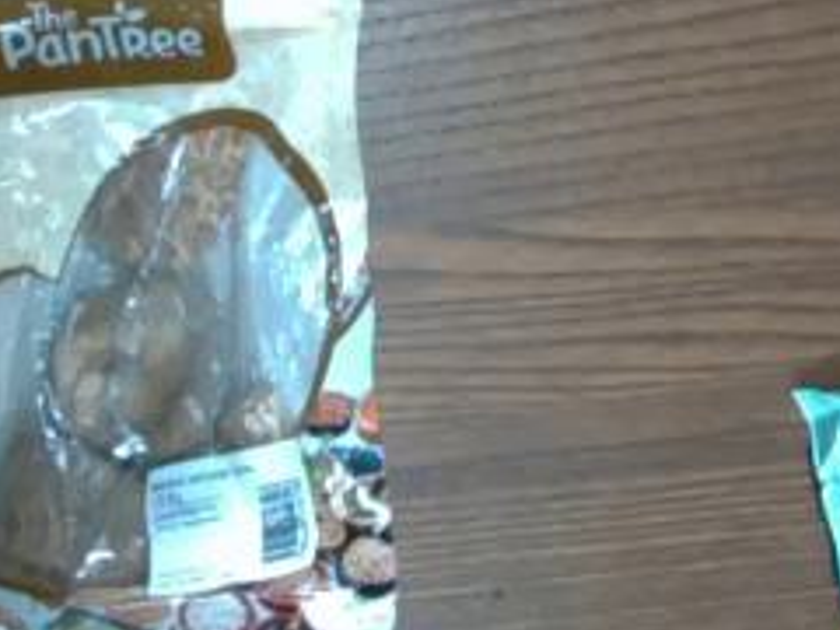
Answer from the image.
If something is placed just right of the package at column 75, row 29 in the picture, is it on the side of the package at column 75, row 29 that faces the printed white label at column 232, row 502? yes
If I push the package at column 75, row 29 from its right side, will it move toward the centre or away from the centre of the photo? away from the centre
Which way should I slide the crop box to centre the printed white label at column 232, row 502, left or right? left
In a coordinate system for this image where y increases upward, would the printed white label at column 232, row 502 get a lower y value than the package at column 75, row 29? yes
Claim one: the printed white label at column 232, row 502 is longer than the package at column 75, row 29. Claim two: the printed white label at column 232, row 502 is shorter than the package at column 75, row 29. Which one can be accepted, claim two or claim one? claim two
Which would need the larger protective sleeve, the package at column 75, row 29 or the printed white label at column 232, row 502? the package
